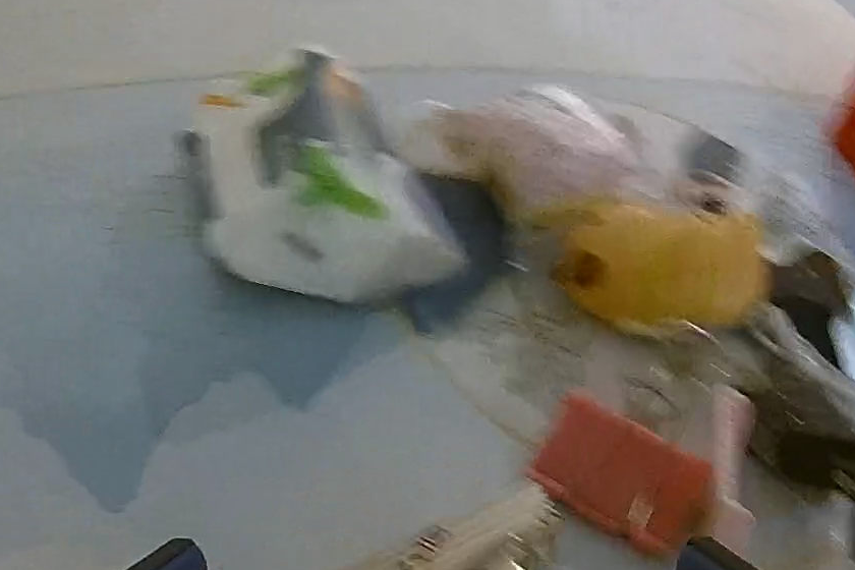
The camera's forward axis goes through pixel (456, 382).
Please provide the camera-relative position of the yellow toy animal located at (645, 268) as an (x, y, z) triple in centimeters, using the convention x right, y down, z forward. -> (7.1, -3.4, 25.6)
